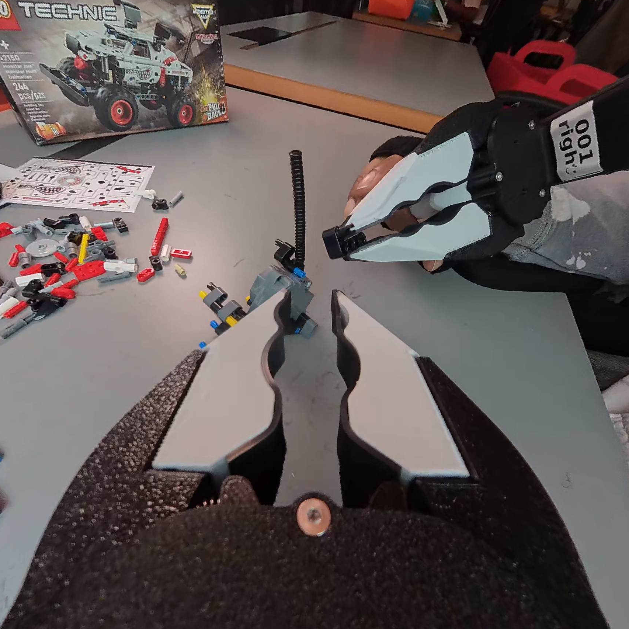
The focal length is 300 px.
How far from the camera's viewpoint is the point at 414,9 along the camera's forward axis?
2325mm

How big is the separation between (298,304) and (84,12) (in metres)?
0.41

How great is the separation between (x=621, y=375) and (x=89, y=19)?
27.51 inches

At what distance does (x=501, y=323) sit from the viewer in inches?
10.76

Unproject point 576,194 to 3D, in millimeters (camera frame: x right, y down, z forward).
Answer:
(240, -109, 280)

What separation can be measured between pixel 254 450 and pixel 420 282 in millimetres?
266

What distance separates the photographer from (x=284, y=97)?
24.07 inches

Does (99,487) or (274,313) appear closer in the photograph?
(99,487)

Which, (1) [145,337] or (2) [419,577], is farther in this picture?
(1) [145,337]

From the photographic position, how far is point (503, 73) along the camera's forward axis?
897mm

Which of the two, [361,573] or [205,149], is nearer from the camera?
[361,573]

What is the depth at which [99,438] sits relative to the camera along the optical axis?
0.551 ft

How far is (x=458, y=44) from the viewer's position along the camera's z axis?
124.9 cm

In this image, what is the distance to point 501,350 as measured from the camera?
0.25 meters

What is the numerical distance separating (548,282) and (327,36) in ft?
3.61

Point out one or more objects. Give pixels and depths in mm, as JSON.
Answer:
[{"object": "grey assembly", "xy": [282, 293], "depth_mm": 129}]

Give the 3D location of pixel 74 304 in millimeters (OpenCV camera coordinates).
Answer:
(-186, -7, 227)

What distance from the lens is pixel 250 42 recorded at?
766 mm
